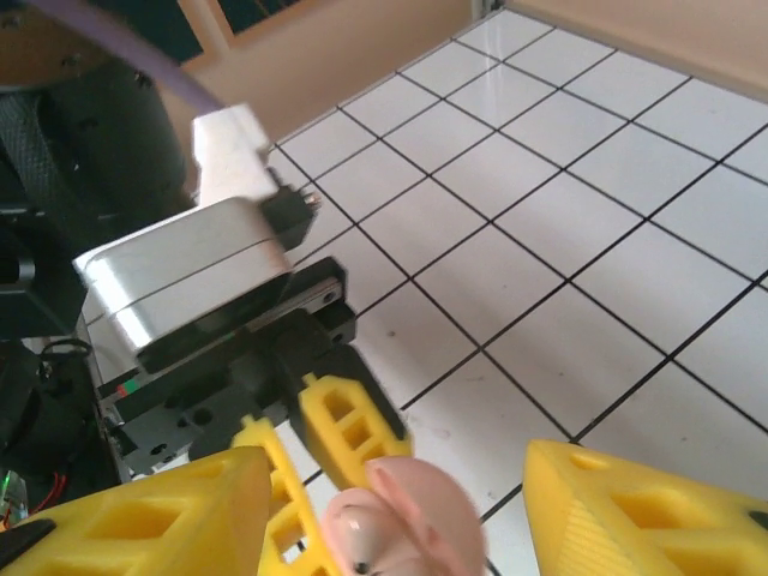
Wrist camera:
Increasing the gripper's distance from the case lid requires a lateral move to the left.
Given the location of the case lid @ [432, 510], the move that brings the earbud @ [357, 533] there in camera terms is 2 cm to the right, 1 cm up and 0 cm back.
